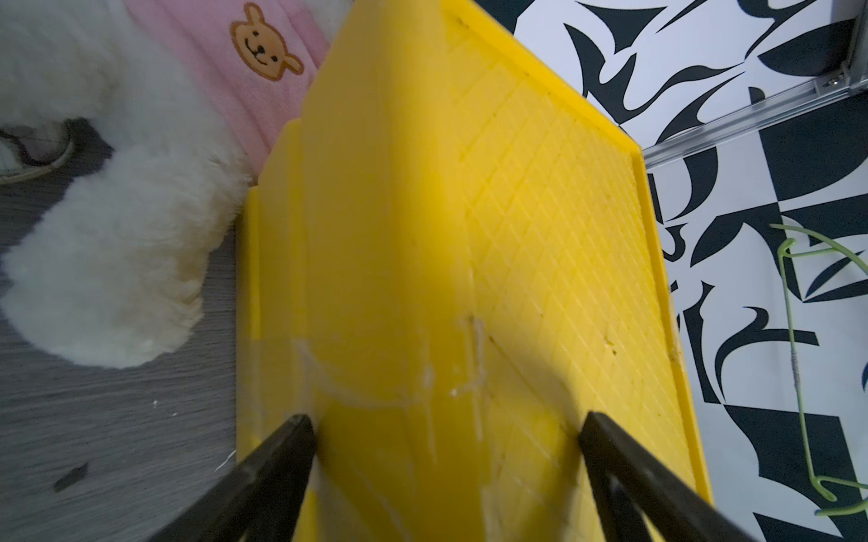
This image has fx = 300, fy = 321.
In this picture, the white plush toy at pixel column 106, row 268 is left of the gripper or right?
Left, I think.

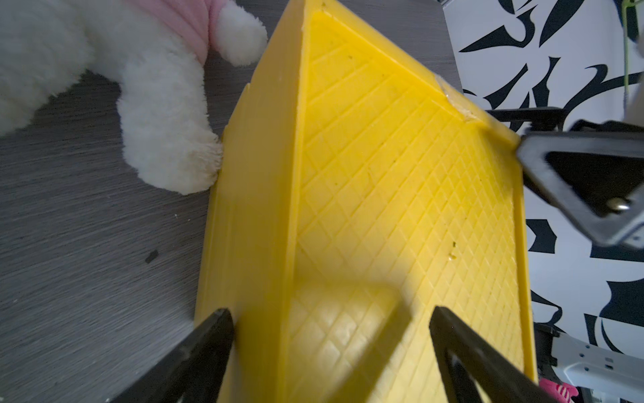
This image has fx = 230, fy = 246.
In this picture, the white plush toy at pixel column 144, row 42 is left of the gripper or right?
Left, I think.

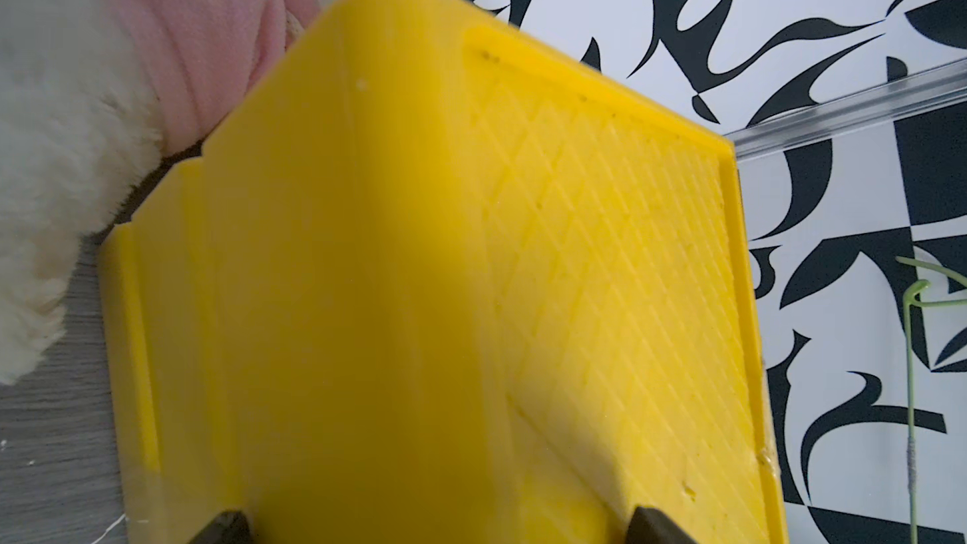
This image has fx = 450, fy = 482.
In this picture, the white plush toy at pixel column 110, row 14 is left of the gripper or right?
Left, I think.

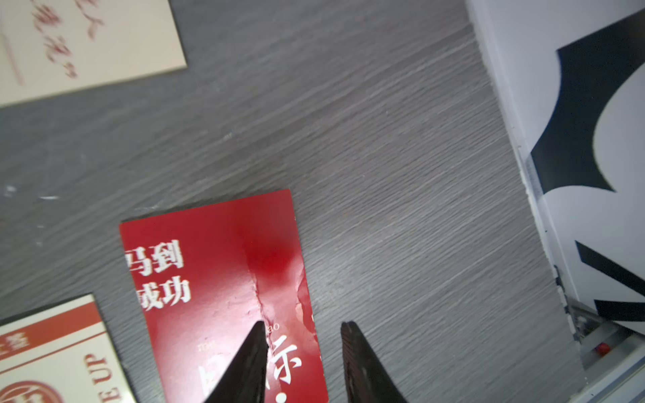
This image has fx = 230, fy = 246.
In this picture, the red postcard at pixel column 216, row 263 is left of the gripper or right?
Left, I think.

